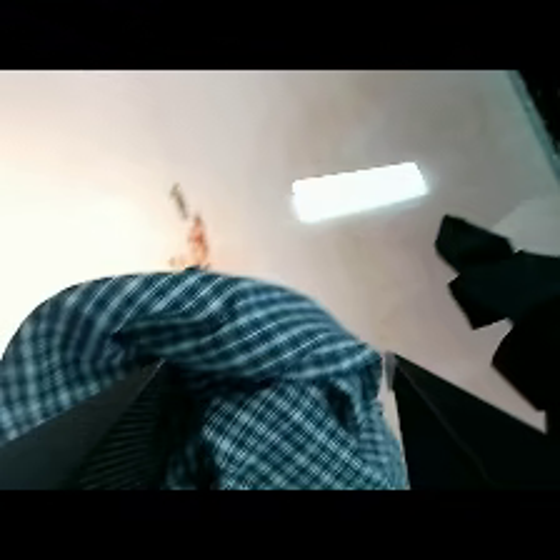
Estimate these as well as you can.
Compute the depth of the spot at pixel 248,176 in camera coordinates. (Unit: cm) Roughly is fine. 53
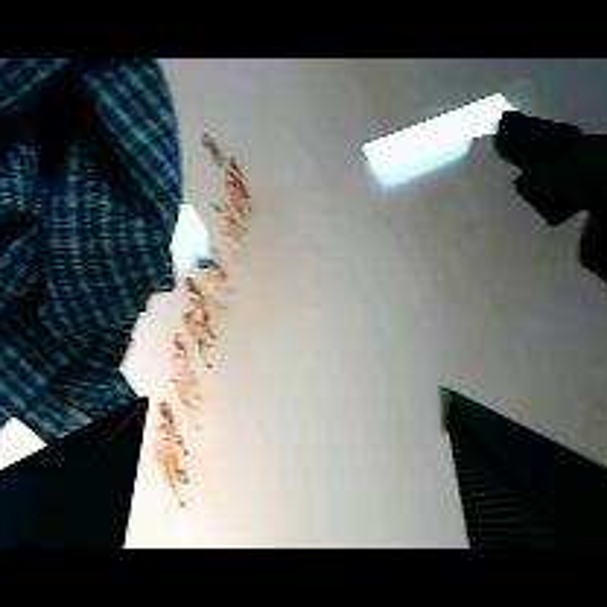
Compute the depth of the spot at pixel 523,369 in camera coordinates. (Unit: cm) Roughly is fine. 65
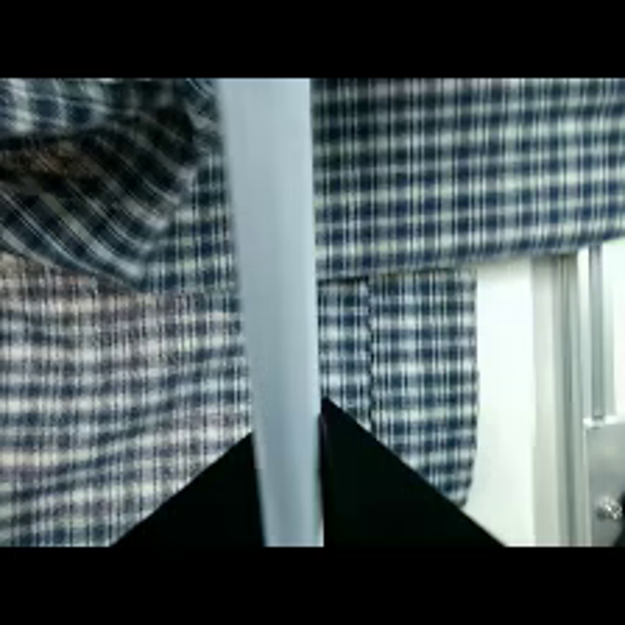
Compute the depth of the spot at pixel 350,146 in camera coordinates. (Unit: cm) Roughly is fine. 28
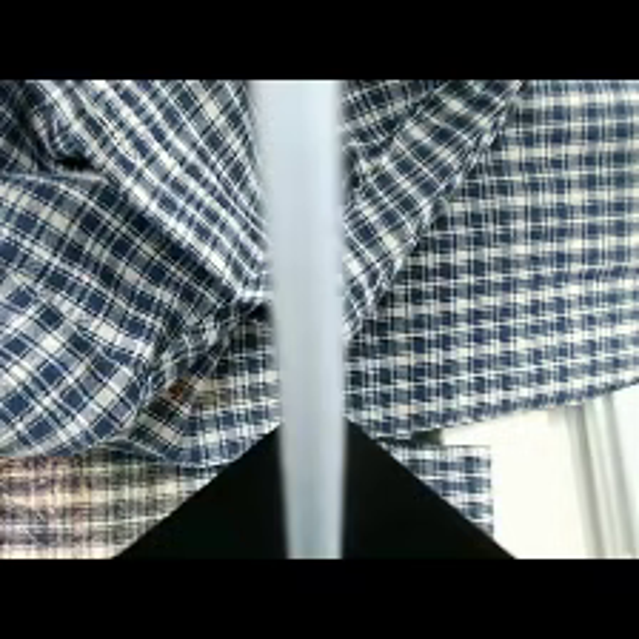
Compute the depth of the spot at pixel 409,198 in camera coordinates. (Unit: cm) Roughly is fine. 25
